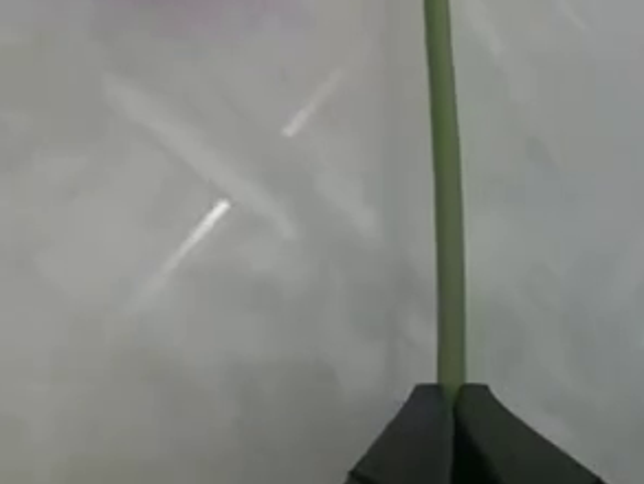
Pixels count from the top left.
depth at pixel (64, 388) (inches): 5.3
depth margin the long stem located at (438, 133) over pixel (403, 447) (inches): 2.9
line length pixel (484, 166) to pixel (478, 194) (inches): 0.3
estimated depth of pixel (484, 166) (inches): 6.0
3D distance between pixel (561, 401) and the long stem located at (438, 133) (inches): 2.5
